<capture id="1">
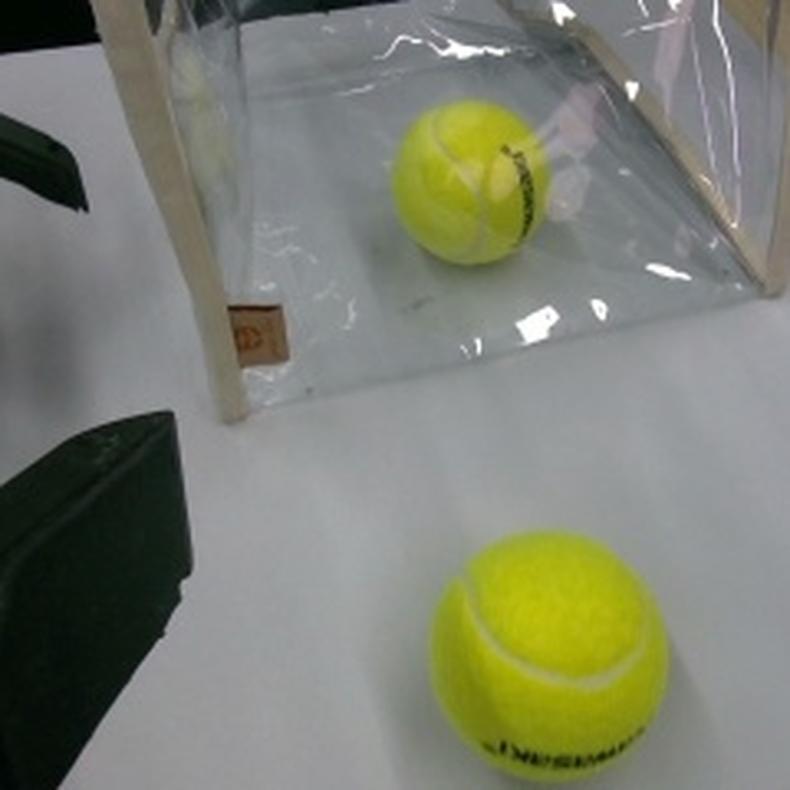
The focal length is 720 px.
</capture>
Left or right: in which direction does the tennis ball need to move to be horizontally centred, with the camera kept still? left
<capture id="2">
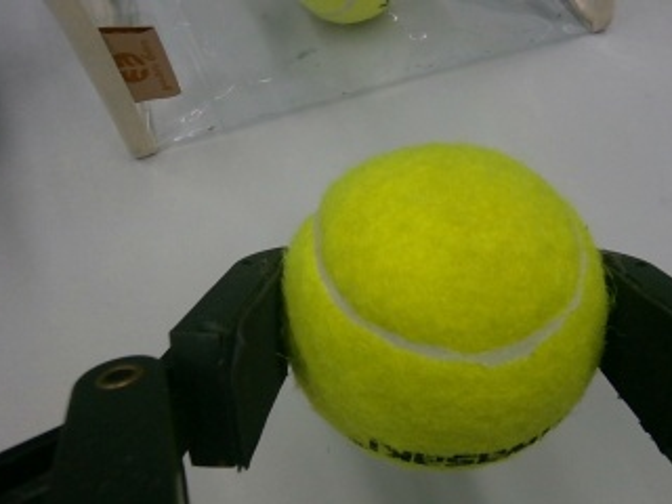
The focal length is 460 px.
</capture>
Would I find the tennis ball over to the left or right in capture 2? right
